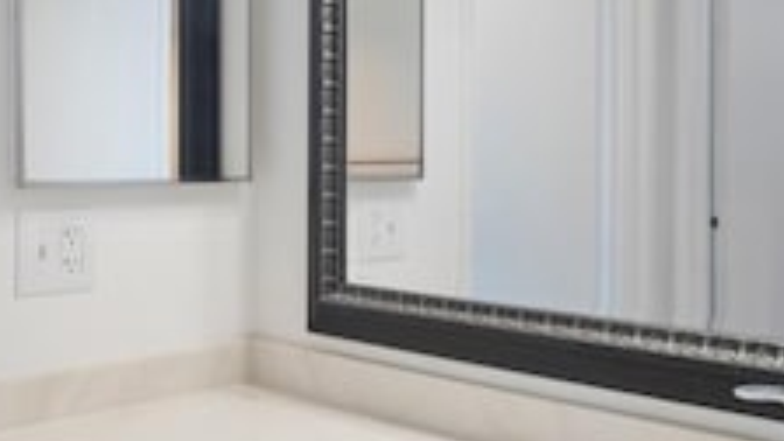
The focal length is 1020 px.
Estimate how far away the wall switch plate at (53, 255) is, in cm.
159.7
